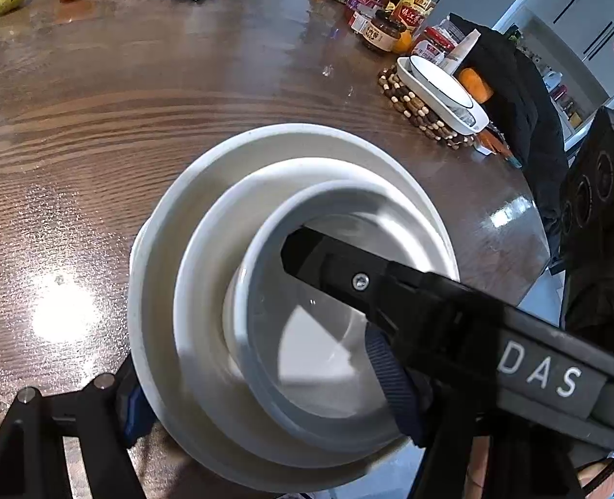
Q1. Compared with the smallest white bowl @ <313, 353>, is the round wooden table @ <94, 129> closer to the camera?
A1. no

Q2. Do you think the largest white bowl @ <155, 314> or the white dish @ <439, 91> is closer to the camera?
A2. largest white bowl

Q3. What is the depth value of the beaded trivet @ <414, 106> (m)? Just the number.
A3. 0.329

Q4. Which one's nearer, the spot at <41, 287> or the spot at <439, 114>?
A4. spot at <41, 287>

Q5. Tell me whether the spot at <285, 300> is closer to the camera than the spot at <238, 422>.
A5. no

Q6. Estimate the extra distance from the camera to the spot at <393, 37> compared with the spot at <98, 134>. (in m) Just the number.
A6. 0.223

